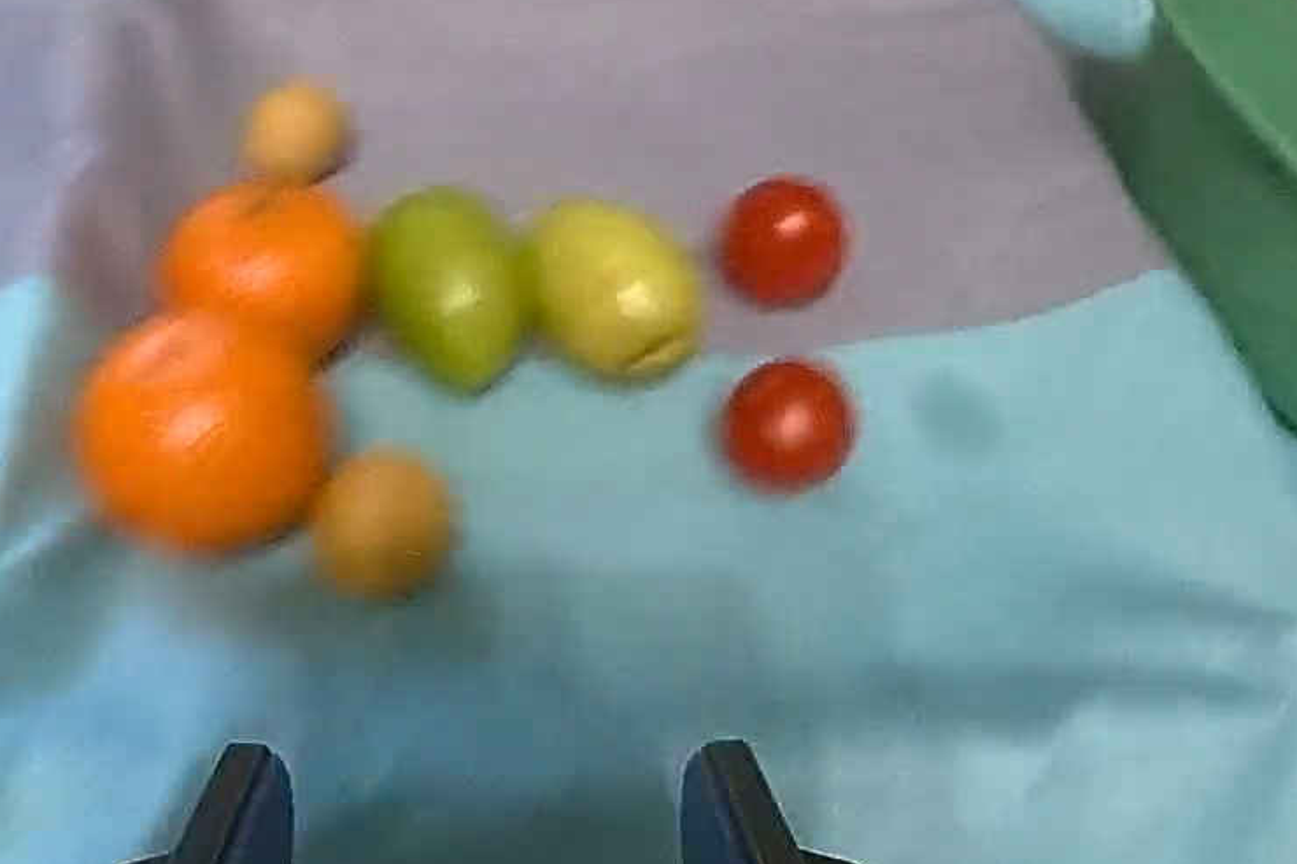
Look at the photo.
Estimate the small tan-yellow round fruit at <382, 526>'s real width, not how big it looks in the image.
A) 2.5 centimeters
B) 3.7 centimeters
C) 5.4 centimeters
A) 2.5 centimeters
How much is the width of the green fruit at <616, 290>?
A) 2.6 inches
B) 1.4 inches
B) 1.4 inches
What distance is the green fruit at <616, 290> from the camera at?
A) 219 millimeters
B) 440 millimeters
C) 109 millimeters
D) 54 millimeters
A) 219 millimeters
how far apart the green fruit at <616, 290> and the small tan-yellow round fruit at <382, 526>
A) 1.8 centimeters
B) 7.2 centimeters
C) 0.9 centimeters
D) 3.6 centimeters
B) 7.2 centimeters
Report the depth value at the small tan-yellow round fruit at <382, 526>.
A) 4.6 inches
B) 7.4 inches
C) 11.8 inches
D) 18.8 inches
B) 7.4 inches
